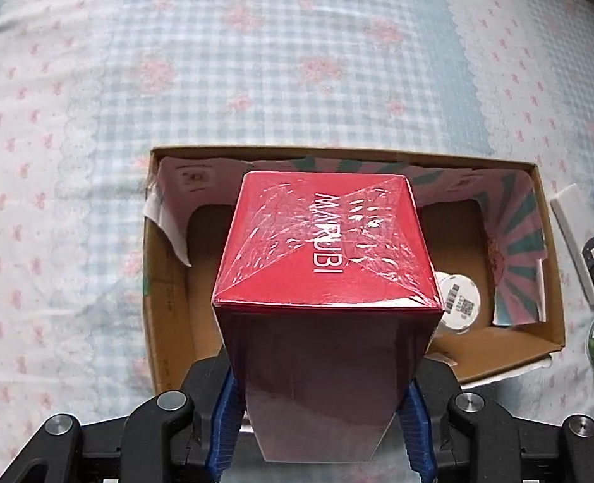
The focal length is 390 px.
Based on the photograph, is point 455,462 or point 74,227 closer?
point 455,462

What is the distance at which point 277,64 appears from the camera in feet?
1.296

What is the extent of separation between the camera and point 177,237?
0.300 meters

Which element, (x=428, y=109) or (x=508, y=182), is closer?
(x=508, y=182)

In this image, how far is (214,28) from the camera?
0.398 meters

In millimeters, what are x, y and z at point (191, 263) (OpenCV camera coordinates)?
(-92, 19, 329)

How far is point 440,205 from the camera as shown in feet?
1.217

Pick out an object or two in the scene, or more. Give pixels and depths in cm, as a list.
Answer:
- checked bedspread [69,97]: 35.5 cm
- red carton [328,286]: 7.8 cm
- open cardboard box [550,248]: 29.1 cm

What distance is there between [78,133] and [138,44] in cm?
12.5

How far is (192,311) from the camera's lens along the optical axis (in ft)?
1.064

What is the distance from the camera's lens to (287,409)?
0.103 metres

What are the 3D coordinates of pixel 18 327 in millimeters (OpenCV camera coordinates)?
(-269, 83, 297)

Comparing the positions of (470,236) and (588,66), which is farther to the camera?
(588,66)

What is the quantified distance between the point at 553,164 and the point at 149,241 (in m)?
0.459

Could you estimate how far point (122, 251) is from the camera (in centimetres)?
33.0

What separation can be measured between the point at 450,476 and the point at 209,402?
5.7 cm

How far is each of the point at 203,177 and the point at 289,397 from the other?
0.221 metres

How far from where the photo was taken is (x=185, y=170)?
27.2 centimetres
